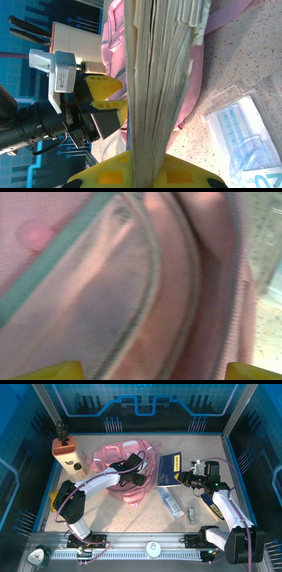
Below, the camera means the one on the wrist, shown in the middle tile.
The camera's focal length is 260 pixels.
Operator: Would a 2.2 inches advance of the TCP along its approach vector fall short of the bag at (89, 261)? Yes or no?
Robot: no
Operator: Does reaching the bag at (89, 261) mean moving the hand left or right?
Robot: That's left.
